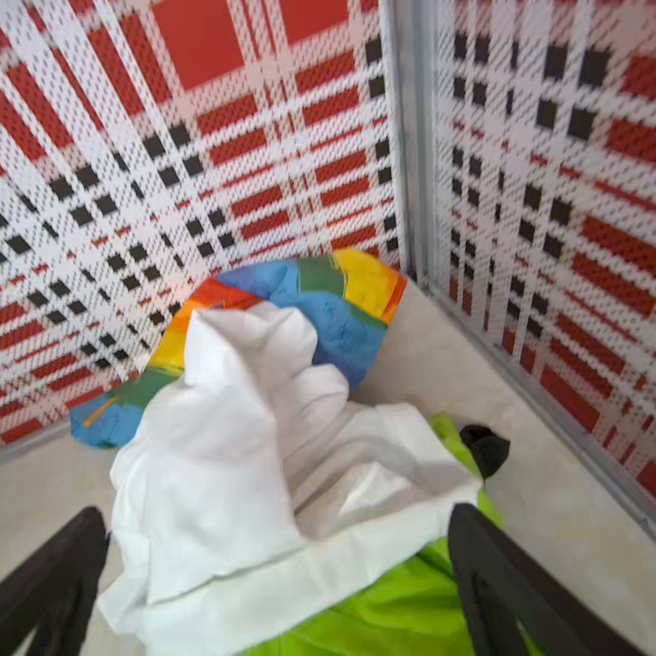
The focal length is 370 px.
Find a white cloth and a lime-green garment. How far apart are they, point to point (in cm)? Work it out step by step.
White cloth: pixel (283, 490), depth ≈ 22.3 cm
Lime-green garment: pixel (404, 616), depth ≈ 21.0 cm
Offset across the image ≈ 9.3 cm
Depth offset = 22.3 − 21.0 = 1.3 cm
Straight-line distance = √(offset across the image² + depth offset²) = √(9.3² + 1.3²) = 9.4 cm
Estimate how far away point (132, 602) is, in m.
0.320
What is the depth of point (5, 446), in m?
0.592
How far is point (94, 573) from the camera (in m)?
0.090
